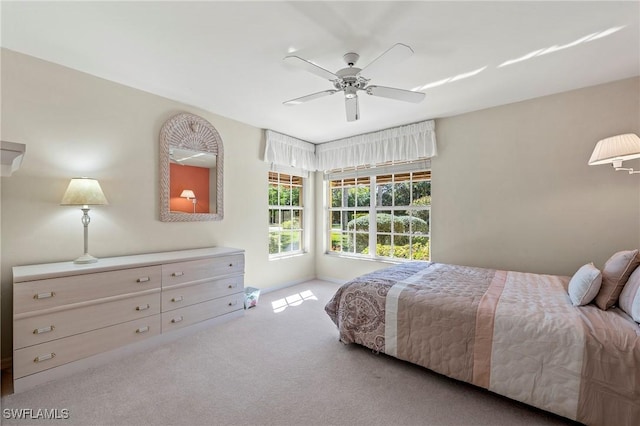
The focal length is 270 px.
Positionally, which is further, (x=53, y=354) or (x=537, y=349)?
(x=53, y=354)

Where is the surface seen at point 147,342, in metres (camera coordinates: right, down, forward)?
(-1.60, 1.20, 2.54)

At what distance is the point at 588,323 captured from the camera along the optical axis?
1.68m

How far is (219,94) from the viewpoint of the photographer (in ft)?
9.91

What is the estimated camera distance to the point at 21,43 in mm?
2141

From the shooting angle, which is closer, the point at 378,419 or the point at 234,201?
the point at 378,419

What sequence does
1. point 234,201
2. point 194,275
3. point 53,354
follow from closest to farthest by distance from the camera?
1. point 53,354
2. point 194,275
3. point 234,201

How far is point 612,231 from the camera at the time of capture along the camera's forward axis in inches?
109

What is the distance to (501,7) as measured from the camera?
5.74 feet

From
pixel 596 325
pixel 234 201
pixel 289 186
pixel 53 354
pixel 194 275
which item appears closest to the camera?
pixel 596 325

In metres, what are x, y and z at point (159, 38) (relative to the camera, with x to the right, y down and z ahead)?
(-1.21, -1.32, 2.06)

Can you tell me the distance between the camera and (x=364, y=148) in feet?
14.6

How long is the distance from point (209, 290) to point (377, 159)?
9.83 ft

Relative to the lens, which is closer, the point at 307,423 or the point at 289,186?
the point at 307,423

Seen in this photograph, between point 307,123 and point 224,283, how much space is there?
243 cm

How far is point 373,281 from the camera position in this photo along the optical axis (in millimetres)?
2617

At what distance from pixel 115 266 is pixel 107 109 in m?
1.58

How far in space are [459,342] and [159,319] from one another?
8.61ft

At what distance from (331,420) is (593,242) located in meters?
3.17

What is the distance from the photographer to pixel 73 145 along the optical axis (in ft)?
8.32

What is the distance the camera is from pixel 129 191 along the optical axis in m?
2.89

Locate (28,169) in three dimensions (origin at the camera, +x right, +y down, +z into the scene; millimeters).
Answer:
(-2481, -370, 2324)

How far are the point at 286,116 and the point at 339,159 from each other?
139cm
